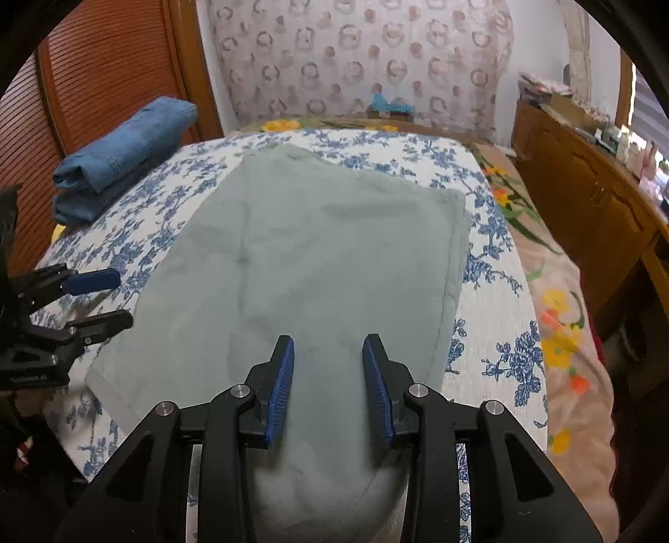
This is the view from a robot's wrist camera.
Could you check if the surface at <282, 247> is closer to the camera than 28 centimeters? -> Yes.
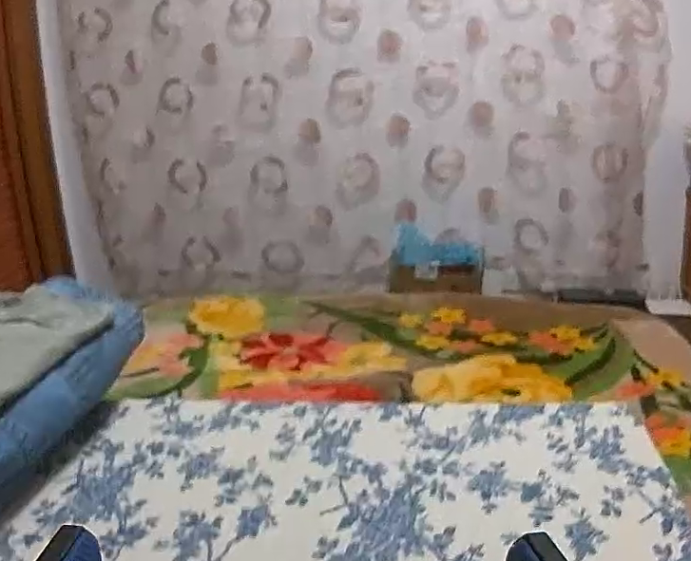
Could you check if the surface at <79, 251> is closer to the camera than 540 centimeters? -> Yes.
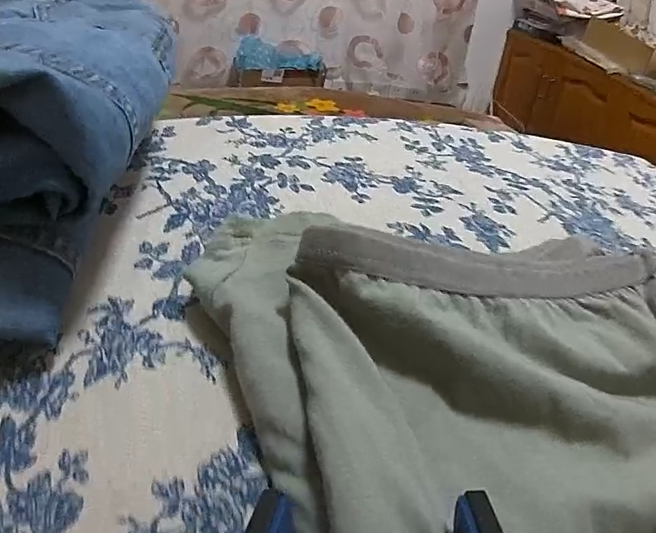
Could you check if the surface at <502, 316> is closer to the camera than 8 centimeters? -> No.
